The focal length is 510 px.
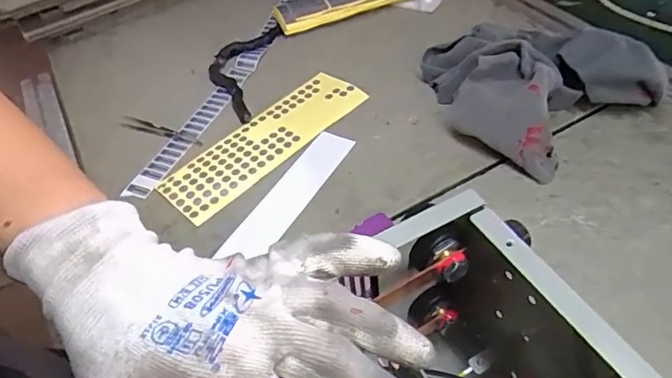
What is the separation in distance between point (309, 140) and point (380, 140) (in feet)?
0.260

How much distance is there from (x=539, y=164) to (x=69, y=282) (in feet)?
1.426

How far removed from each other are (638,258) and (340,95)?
1.174 feet

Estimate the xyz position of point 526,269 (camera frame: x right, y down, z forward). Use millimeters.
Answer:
(103, 44, 278)

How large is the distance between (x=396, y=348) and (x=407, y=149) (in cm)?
35.6

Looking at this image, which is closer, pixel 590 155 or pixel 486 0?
pixel 590 155

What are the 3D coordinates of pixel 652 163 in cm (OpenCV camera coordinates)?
(31.7, -2.5, 51.5)

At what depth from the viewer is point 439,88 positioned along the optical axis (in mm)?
611

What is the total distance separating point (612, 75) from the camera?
545mm

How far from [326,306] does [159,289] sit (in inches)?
2.82

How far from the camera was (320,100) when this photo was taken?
24.62 inches

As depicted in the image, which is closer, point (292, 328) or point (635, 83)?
point (292, 328)

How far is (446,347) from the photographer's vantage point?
401mm

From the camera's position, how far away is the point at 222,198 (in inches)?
21.18

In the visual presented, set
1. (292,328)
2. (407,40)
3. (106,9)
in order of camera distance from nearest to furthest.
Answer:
(292,328), (407,40), (106,9)

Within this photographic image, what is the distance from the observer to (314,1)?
73.9 centimetres

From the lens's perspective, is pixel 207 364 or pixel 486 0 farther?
pixel 486 0

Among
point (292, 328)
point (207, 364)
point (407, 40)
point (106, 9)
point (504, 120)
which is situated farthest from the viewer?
point (106, 9)

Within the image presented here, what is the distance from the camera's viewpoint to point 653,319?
40.8 centimetres

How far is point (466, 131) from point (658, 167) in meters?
0.190

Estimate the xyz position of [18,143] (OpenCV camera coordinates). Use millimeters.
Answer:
(-167, -24, 271)

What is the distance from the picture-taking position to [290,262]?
248 mm

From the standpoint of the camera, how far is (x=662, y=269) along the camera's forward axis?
437 mm
